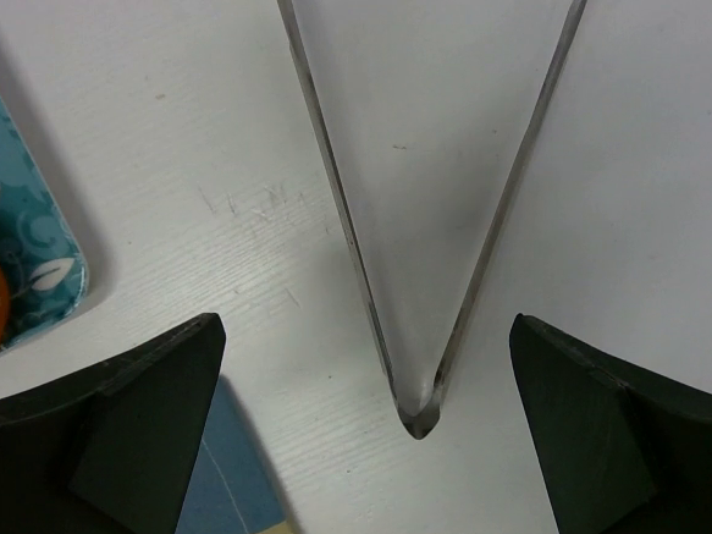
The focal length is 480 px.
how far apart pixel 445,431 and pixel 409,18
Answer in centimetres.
20.7 cm.
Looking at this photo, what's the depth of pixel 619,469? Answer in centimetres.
8.4 cm.
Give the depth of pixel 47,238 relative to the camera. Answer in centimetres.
23.8 cm.
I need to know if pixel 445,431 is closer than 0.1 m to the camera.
Nope.
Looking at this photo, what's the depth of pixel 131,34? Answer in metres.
0.232 m.
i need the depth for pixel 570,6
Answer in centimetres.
22.9 cm.
